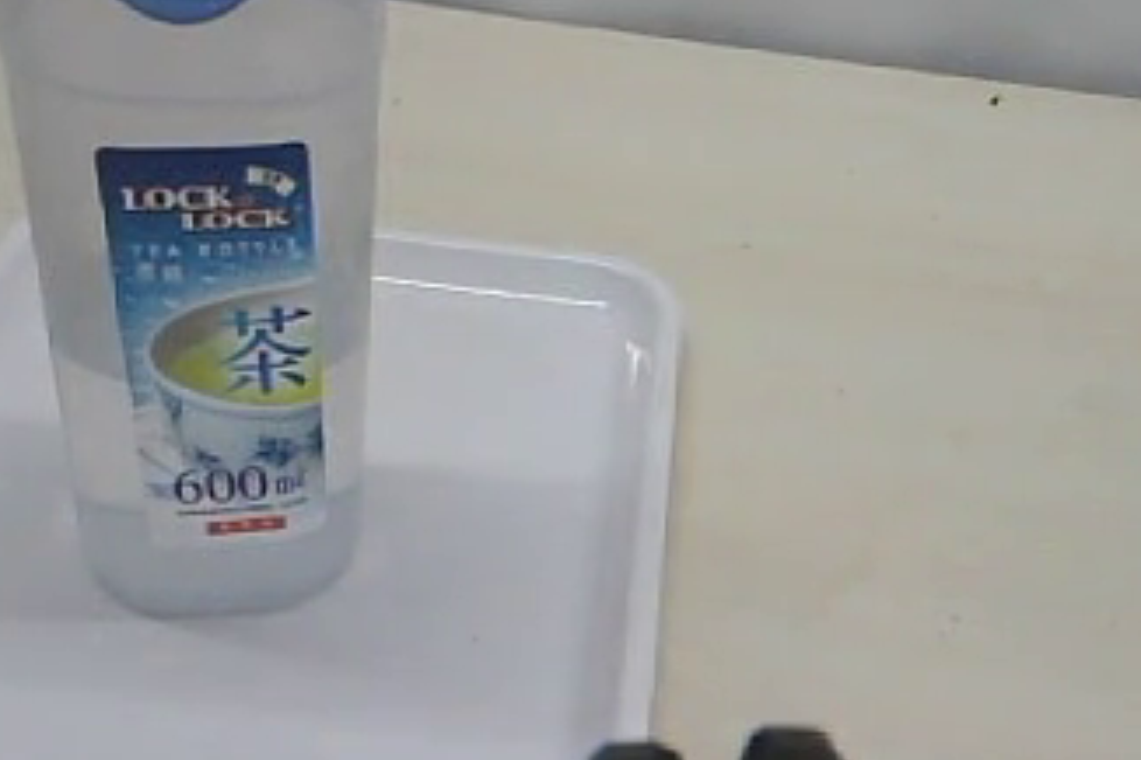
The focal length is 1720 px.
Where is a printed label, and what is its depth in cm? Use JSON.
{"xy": [208, 229], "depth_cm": 31.7}
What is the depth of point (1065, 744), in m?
0.392
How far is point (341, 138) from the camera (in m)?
0.315
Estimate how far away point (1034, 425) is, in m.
0.498
